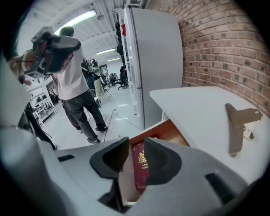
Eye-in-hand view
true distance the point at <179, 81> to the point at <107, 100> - 233 centimetres
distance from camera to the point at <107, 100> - 232 centimetres
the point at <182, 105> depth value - 15 centimetres
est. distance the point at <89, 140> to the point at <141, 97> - 104 centimetres
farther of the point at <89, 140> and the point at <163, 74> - The point at <89, 140>
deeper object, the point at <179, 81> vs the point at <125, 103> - The point at <125, 103>
